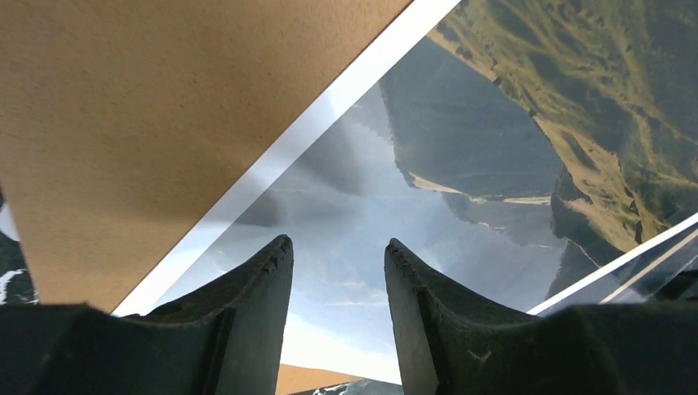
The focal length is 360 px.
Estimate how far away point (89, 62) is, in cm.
9.4
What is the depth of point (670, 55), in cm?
16.0
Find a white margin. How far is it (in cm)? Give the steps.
Position in the image: (289, 140)
Edges: (272, 143), (292, 163)
Span in the image = √((292 - 272)² + (163 - 143)²) = 28 px
Actual span ≈ 1.1 cm
Depth = focal length × actual span / span in the image = 360 × 1.1 / 28 = 14.1 cm
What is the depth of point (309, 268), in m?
0.184
